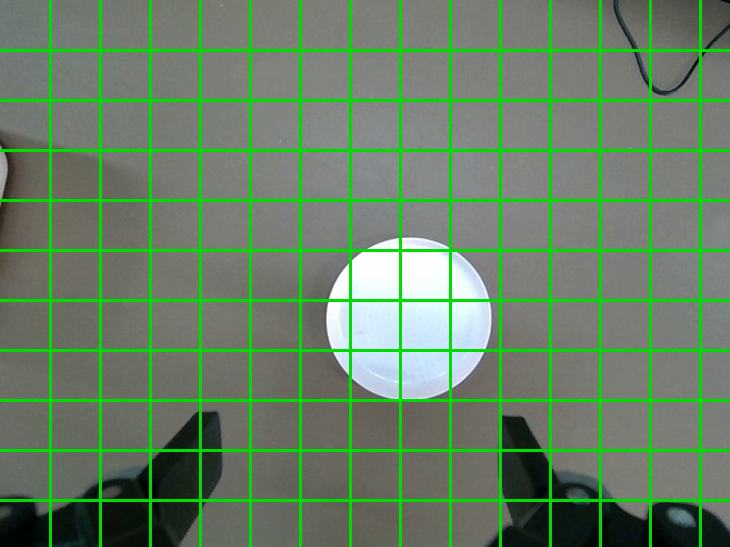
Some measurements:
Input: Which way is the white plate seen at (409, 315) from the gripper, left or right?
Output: right
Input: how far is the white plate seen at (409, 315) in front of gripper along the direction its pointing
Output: approximately 37.8 centimeters
